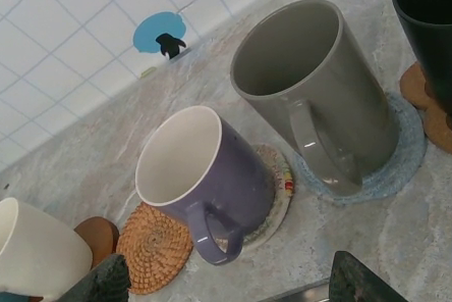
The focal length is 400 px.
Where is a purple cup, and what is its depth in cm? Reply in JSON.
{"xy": [220, 184], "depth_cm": 28.0}
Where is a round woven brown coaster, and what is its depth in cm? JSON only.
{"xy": [154, 245], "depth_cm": 39.5}
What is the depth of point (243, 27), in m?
0.52
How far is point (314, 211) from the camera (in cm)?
31.4
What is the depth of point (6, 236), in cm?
41.4
